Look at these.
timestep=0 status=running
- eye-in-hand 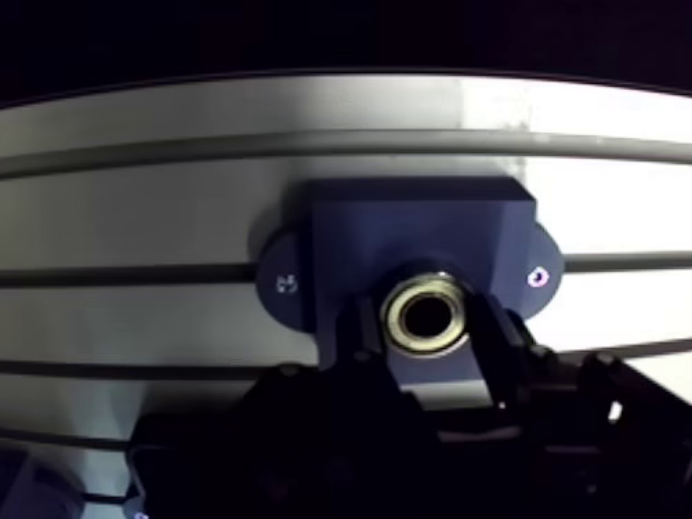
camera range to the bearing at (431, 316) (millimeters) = 180
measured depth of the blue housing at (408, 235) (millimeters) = 173
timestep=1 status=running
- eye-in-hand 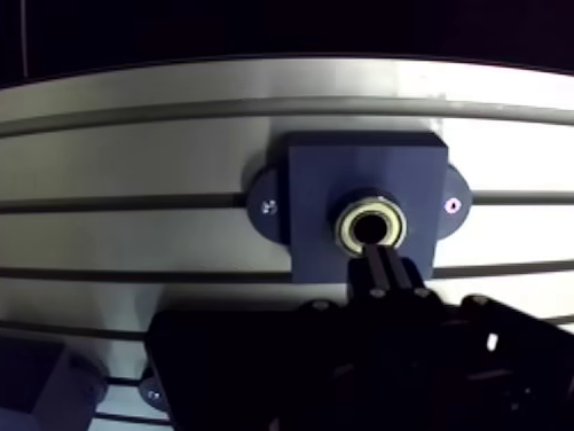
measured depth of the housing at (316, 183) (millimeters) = 203
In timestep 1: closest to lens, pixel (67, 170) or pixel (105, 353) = pixel (67, 170)
